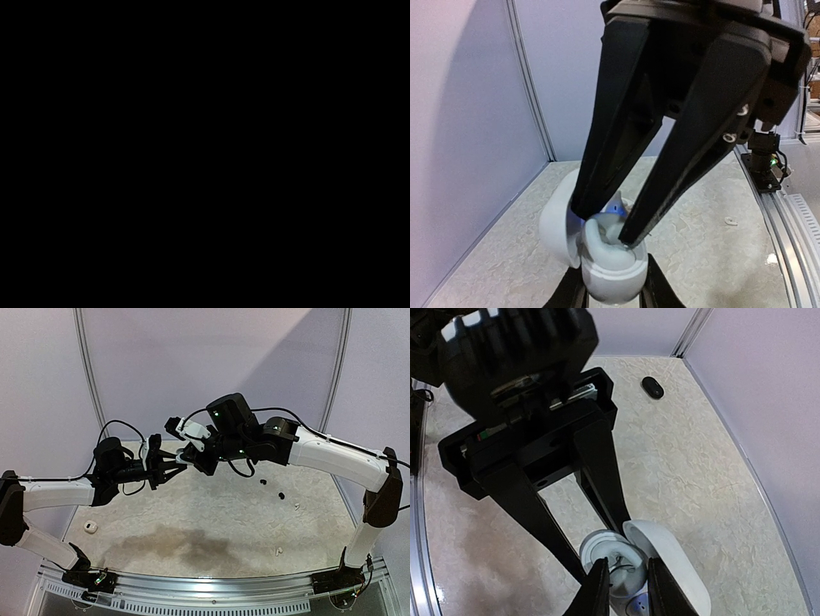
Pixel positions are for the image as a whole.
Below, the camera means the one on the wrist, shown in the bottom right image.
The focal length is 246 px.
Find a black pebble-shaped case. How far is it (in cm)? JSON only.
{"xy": [652, 388], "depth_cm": 59.3}
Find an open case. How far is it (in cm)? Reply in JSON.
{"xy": [603, 547], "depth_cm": 9.7}
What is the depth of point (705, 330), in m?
0.672
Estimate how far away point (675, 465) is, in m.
0.508
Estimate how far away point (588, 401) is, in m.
0.121
